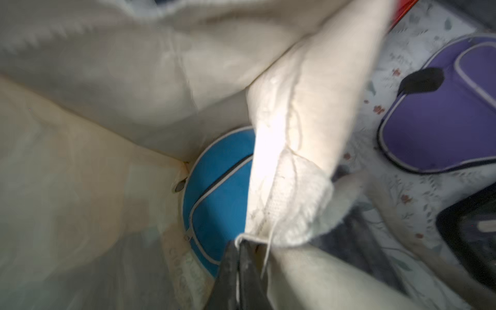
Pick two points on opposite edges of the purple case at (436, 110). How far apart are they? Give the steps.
True size ≈ 19.8 cm
Edges: (436, 53), (436, 173)
Apparent size = 173 - 53 = 120 px
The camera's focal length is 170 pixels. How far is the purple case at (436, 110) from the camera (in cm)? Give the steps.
Distance = focal length · true size / apparent size = 170 · 19.8 / 120 = 28.1 cm
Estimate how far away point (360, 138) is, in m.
0.294
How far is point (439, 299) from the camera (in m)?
0.223
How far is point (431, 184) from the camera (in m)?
0.258
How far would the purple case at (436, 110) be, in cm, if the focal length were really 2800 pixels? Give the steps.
Distance = focal length · true size / apparent size = 2800 · 19.8 / 120 = 462.0 cm
